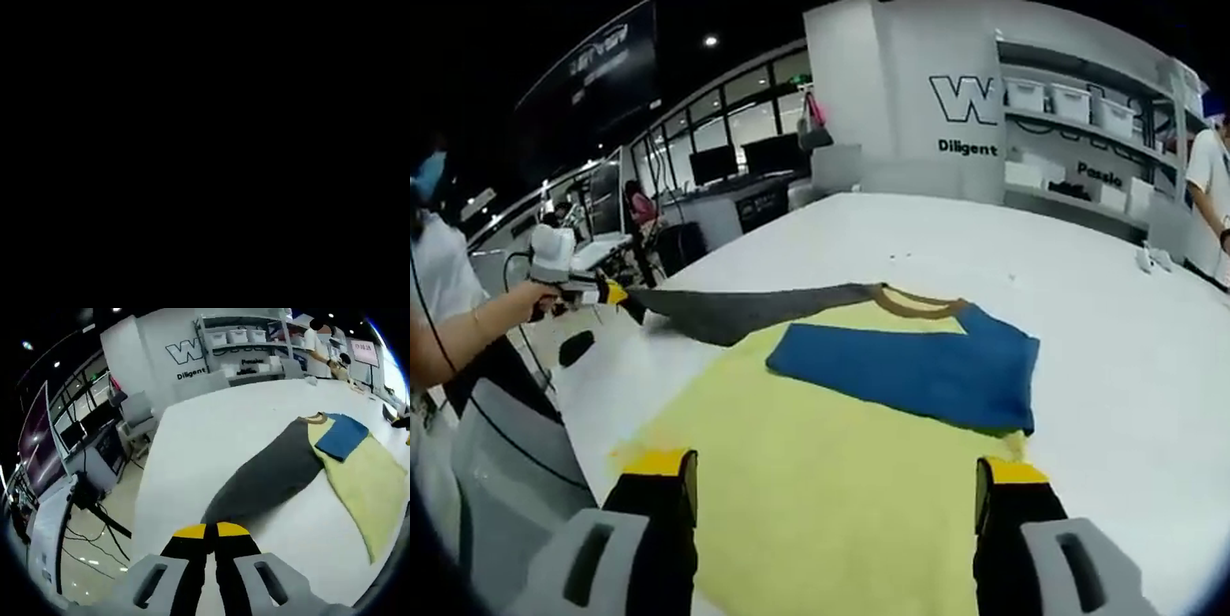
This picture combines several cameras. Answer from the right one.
Query: Checking: how far is the blue sleeve at (924, 367) from my camera right now?
Result: about 11.1 inches
Query: Does pixel (633, 337) lie beyond 12 inches of the camera?
Result: yep
Query: If you measured straight from pixel (842, 103) to the blue sleeve at (924, 367) with a ruler, what would you get?
Result: about 105.7 inches
Query: Depth reading at pixel (729, 381)?
Result: about 12.4 inches
Query: How far away from the viewer does pixel (884, 327) sit?
Result: about 13.9 inches
Query: For pixel (897, 109) and pixel (756, 96), whose distance to the camera is larger?
Result: pixel (756, 96)
Query: In the actual world, pixel (884, 327) is how far from pixel (633, 337)?
Result: about 16.8 inches
Query: I'd like the distance from the camera to pixel (769, 362).
Result: about 12.9 inches
